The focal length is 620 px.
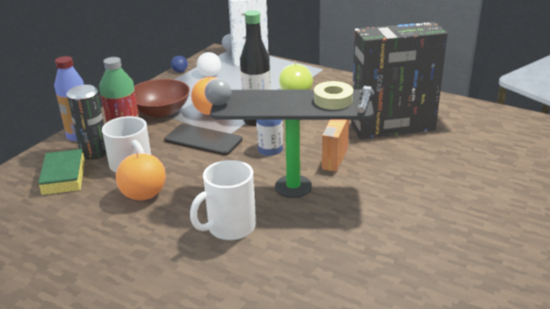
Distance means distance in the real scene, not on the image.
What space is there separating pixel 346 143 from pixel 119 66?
45.1cm

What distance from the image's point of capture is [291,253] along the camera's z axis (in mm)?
930

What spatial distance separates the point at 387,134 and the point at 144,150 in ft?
1.537

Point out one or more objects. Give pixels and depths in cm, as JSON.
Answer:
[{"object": "mug", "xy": [125, 143], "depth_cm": 109.5}, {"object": "sponge", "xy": [61, 171], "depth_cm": 108.9}, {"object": "phone", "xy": [203, 139], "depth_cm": 120.8}]

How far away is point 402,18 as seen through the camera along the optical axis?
2.742 meters

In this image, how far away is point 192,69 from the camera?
151.6 centimetres

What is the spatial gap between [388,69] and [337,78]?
12.65 inches

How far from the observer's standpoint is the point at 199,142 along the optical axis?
1.200 meters

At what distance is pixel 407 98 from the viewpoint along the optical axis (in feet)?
3.860

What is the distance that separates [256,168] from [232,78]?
0.396 m

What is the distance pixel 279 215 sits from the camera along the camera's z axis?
1010mm

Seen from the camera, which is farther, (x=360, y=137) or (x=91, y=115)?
(x=360, y=137)

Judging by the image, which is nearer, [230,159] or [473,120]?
[230,159]

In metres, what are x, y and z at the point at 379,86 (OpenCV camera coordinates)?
(0.197, -0.129, 1.152)

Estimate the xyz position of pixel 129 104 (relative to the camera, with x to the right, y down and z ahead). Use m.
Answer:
(-0.279, -0.096, 1.196)

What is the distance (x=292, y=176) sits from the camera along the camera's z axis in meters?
1.047

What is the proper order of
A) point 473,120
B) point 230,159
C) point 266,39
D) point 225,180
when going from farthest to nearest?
point 266,39 → point 473,120 → point 230,159 → point 225,180

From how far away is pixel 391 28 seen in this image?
1145 millimetres
